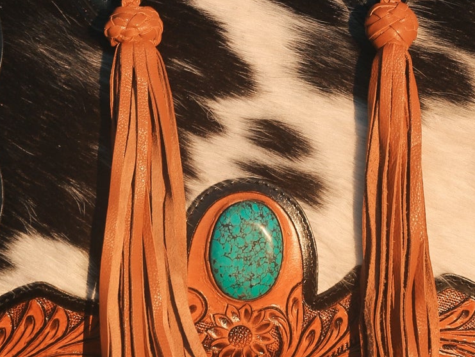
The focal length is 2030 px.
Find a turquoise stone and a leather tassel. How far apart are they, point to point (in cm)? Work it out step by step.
Turquoise stone: pixel (245, 250), depth: about 104.8 cm
Leather tassel: pixel (143, 249), depth: about 103.9 cm
Offset in the image plane: about 5.2 cm
Depth offset = 104.8 - 103.9 = 0.9 cm
Distance = sqrt(offset in the image plane^2 + depth offset^2) = sqrt(5.2^2 + 0.9^2) = 5.3 cm
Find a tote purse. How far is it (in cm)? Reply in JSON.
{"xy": [233, 128], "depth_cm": 106.3}
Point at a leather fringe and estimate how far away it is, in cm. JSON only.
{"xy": [391, 224], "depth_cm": 103.5}
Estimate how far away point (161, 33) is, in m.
1.061
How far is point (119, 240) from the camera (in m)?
1.034
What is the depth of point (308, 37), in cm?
106.8
